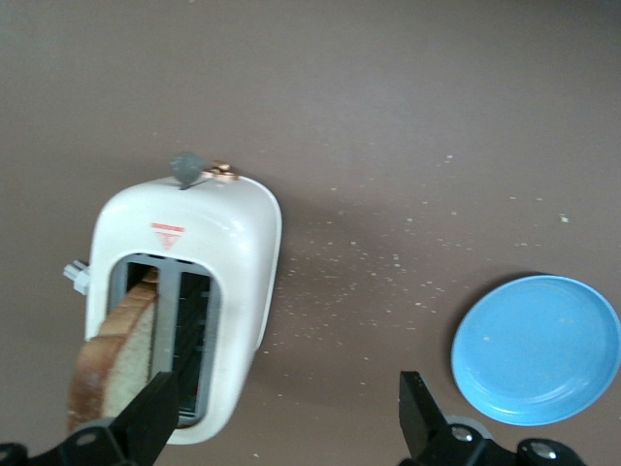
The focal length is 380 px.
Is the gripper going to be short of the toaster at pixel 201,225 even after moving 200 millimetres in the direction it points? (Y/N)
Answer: N
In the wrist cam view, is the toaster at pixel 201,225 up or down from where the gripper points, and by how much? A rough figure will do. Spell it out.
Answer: Sixty-one millimetres up
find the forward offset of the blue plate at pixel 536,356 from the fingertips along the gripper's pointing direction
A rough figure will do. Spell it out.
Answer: Two hundred ninety-three millimetres
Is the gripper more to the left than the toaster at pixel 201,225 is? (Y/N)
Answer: N
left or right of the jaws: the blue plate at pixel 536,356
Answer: Right
